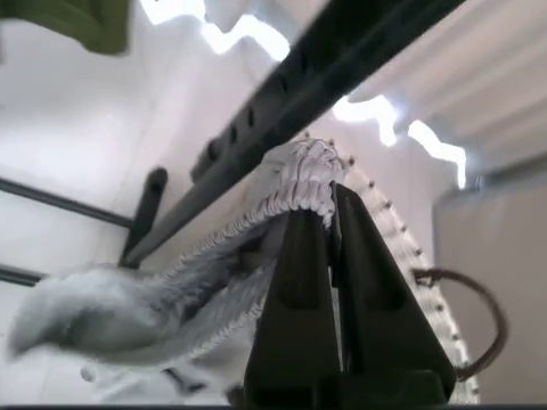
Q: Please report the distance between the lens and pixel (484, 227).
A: Estimated at 111.2 cm.
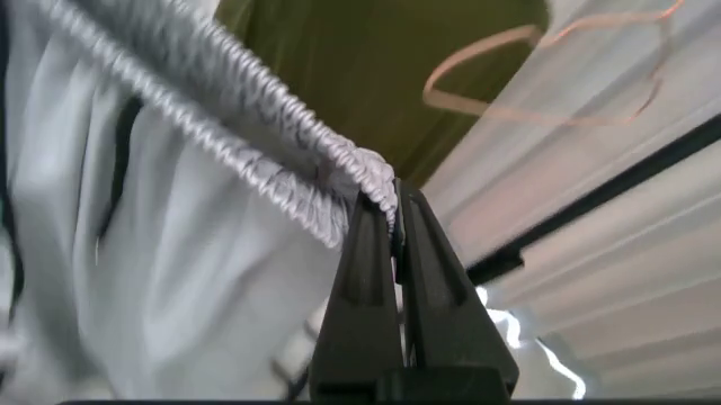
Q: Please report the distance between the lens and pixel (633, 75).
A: Estimated at 92.0 cm.
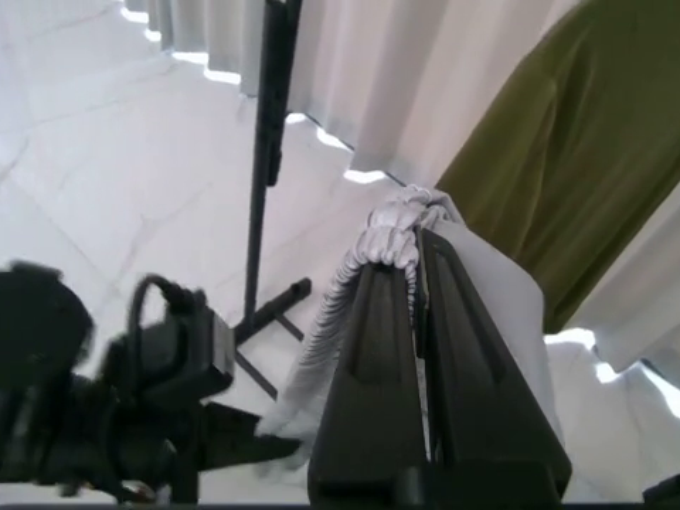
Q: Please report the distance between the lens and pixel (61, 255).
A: Estimated at 114.5 cm.
